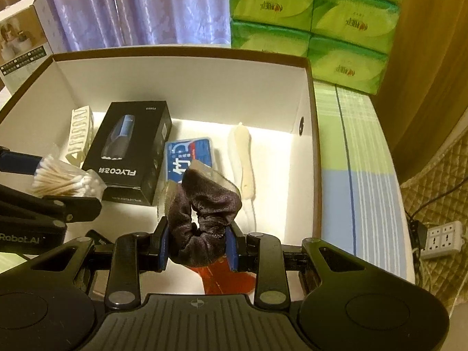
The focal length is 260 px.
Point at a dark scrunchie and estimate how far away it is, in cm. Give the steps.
Location: (204, 191)
Edges: (179, 263), (213, 170)
Size in pixels = √((213 - 179)² + (263 - 170)²) = 99 px
True size ≈ 5.0 cm
Distance = focal length × true size / size in pixels = 260 × 5.0 / 99 = 13.1 cm
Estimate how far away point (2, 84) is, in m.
0.946
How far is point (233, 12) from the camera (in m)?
0.352
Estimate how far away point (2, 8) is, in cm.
113.9
